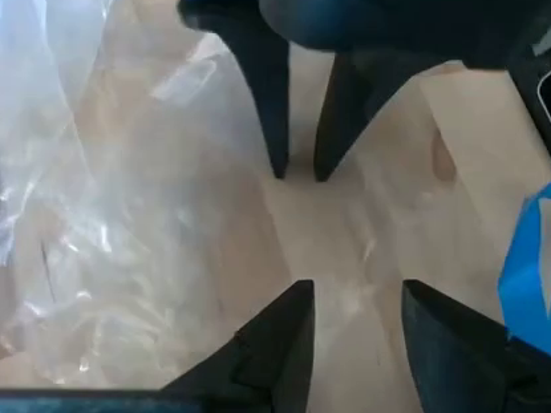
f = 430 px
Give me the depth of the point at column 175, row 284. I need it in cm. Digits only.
15.7
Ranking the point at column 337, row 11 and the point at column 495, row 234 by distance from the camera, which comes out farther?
point at column 495, row 234
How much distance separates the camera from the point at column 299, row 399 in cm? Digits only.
7.9
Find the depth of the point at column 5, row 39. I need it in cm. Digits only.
18.3
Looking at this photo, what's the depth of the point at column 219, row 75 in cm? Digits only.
18.9
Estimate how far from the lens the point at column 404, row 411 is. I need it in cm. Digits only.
15.0
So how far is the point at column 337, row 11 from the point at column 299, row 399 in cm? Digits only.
6.8
